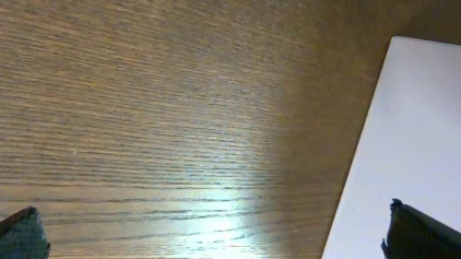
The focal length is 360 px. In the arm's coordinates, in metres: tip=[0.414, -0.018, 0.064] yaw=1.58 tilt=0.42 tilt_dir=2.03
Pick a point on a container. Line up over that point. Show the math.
Container: pixel (459, 160)
Going straight down, the gripper lands at: (156, 130)
Offset right in the image ≈ 0.127 m
Offset up in the image ≈ -0.011 m
Image right, in the arm's axes = (cos(yaw), sin(yaw)) = (cos(1.58), sin(1.58)) = (-0.009, 1.000)
Image up, in the arm's axes = (-sin(yaw), cos(yaw)) = (-1.000, -0.009)
Move = offset right × image right + offset up × image up = 0.127 × (-0.009, 1.000) + (-0.011) × (-1.000, -0.009) = (0.010, 0.127) m
Target = tip + move = (0.414, -0.018) + (0.010, 0.127) = (0.424, 0.109) m
Distance to move = √(0.010² + 0.127²) = 0.127 m
Lined up to begin with (within 0.02 m)? 0.127 ≥ 0.02, so no
